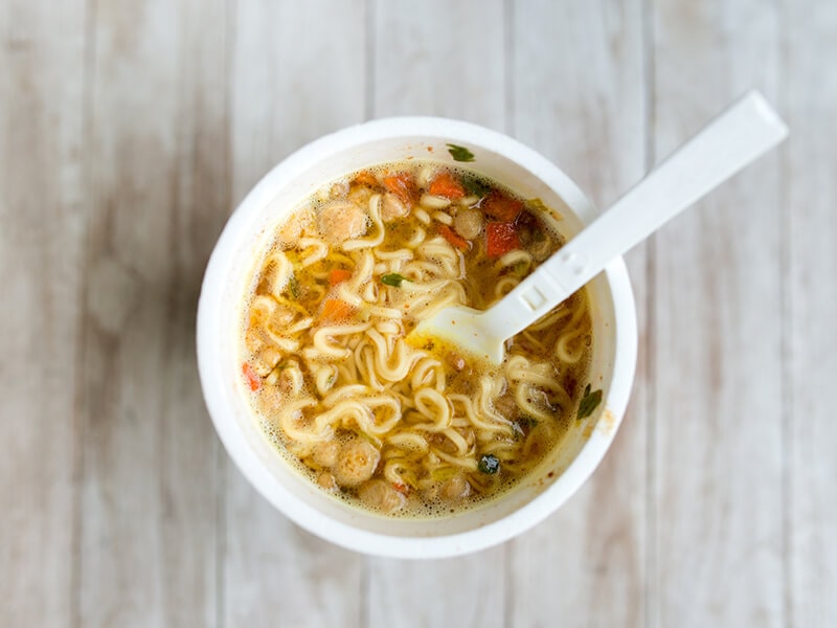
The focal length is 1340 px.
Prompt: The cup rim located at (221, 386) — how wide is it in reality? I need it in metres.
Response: 0.098 metres

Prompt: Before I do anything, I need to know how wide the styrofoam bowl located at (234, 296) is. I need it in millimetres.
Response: 100 millimetres

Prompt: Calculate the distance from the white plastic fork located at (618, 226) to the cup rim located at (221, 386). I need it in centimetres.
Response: 9.6 centimetres

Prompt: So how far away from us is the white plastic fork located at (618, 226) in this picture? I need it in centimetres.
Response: 27.8 centimetres

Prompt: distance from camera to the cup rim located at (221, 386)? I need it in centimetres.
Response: 30.2 centimetres

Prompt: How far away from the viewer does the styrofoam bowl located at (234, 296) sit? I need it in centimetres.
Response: 31.4 centimetres

